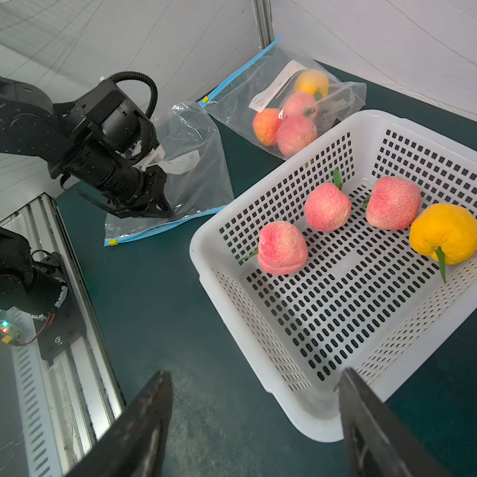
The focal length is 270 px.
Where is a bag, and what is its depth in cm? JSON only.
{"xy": [282, 100], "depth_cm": 55.7}
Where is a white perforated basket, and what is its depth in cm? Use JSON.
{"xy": [367, 310], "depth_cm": 36.5}
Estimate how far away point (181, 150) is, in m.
0.631
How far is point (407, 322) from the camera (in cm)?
32.3
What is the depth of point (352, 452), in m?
0.086
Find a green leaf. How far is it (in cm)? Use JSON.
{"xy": [438, 252], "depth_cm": 34.0}
